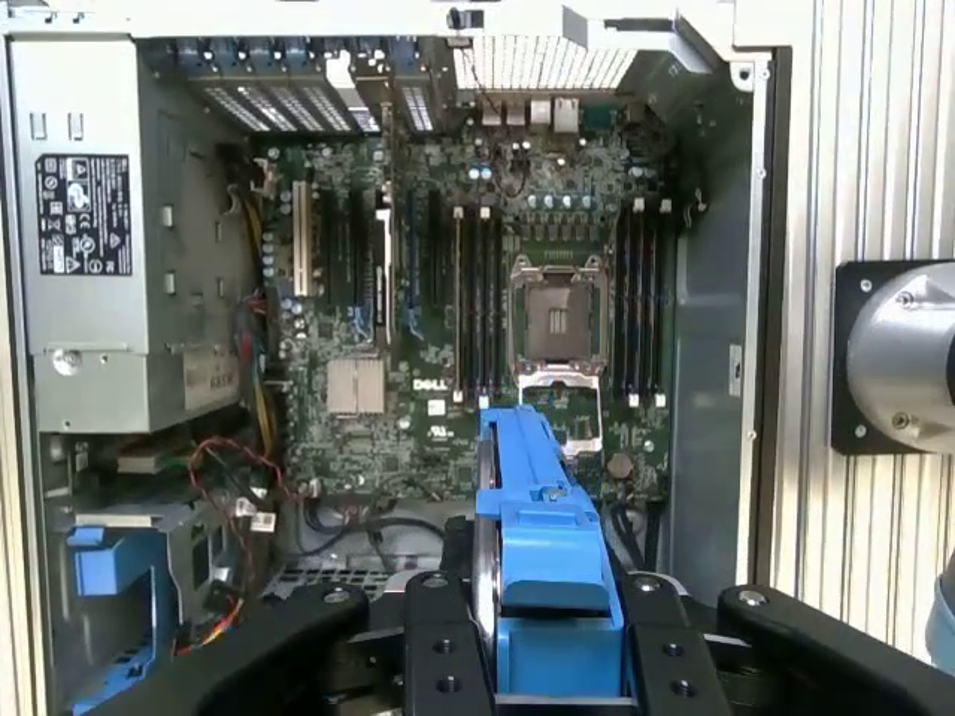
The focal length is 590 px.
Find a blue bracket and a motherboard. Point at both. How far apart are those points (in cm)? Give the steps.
Blue bracket: at (555, 560), depth ≈ 10.0 cm
Motherboard: at (463, 272), depth ≈ 45.9 cm
Gap in the image plane ≈ 10.8 cm
Depth gap = 45.9 - 10.0 = 35.9 cm
Straight-line distance = √(gap in the image plane² + depth gap²) = √(10.8² + 35.9²) = 37.5 cm
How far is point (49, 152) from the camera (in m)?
0.310
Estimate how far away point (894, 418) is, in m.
0.460
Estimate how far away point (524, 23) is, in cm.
30.0
